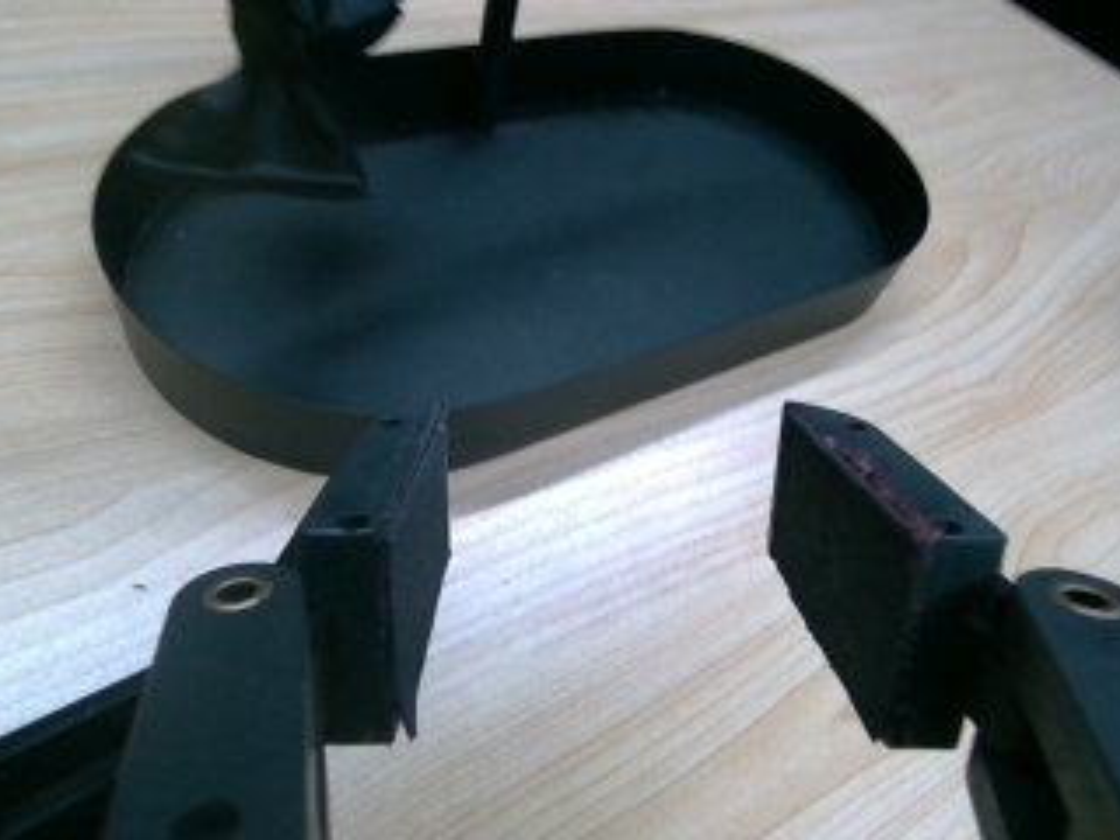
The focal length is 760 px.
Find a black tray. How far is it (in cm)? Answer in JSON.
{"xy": [614, 232], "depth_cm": 28.4}
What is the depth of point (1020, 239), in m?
0.343
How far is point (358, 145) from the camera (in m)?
0.283
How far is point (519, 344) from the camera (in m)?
0.242
